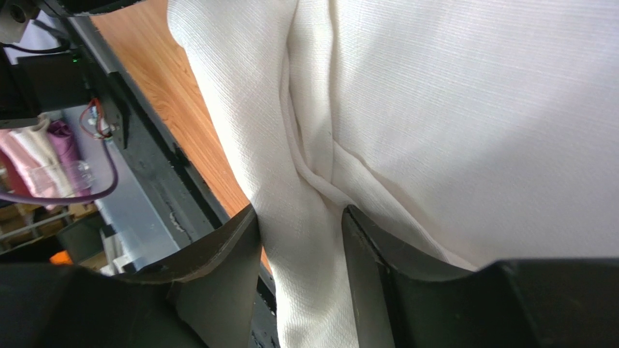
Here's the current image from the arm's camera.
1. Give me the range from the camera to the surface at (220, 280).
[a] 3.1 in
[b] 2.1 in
a
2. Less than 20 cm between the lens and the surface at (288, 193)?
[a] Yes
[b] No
a
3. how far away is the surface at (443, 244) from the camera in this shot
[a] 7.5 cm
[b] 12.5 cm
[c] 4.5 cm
b
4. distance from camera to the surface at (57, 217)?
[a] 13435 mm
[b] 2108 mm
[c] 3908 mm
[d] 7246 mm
c
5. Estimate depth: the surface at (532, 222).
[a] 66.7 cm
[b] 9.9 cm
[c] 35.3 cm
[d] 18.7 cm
b
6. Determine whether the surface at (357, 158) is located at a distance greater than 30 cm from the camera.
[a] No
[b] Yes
a
